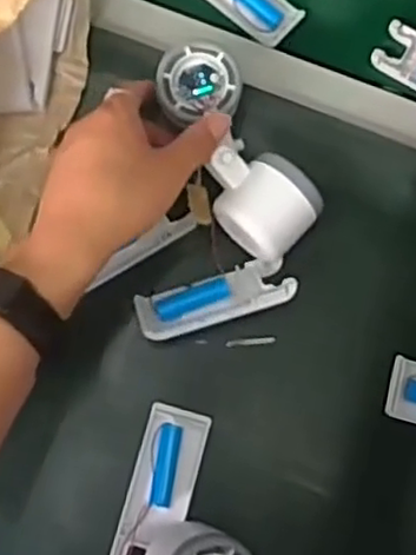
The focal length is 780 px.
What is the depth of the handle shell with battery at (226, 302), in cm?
51.6
